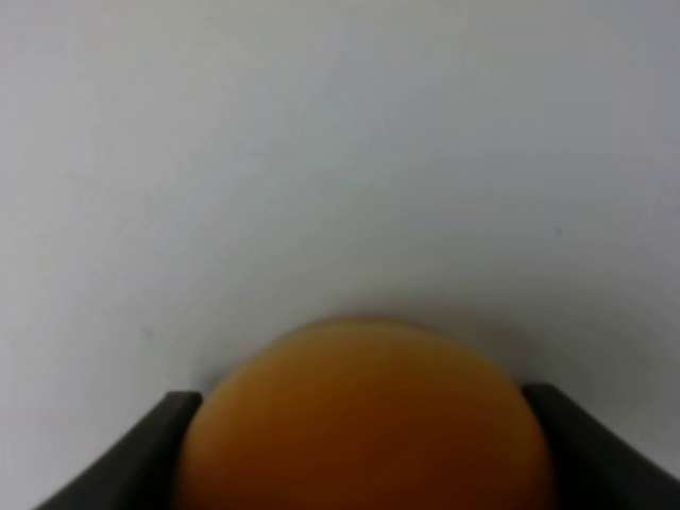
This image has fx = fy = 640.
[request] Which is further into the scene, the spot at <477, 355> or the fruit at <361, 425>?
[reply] The farther one is the spot at <477, 355>.
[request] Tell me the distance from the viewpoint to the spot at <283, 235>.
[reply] Looks like 12.2 centimetres.
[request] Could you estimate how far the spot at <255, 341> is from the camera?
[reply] Estimated at 12.6 centimetres.
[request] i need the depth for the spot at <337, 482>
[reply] Depth: 8.7 centimetres.
